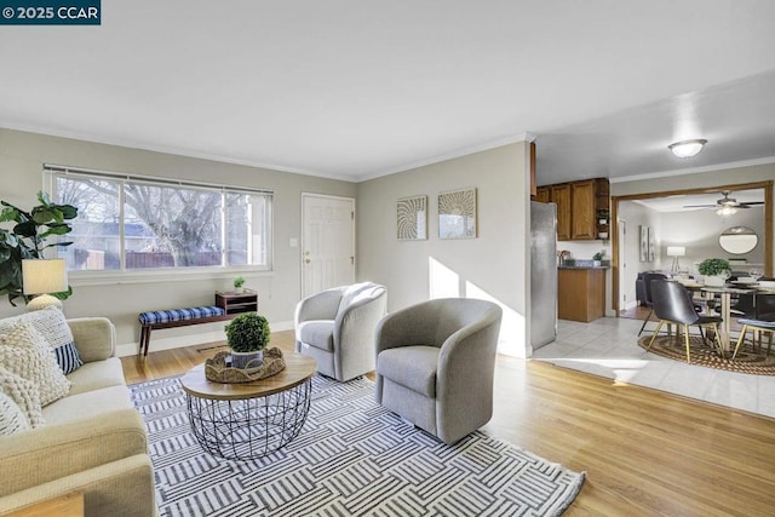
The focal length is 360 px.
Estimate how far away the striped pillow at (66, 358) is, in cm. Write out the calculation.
Endpoints: (62, 344), (74, 371)
Physical span ≈ 17.7 cm
Apparent span = sqrt((74 - 62)^2 + (371 - 344)^2) = 30 px
Depth = focal length * physical span / apparent span = 360 * 17.7 / 30 = 212.4 cm
